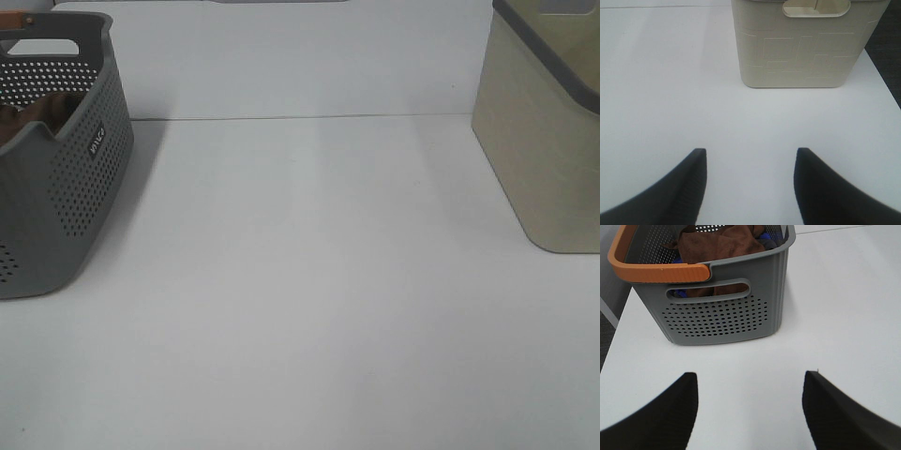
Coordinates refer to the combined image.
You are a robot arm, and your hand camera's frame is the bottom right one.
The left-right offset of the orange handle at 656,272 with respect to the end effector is 5 in left.
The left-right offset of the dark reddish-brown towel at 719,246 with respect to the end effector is 2 in left.
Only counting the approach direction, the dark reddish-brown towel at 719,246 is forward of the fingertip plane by 13 in.
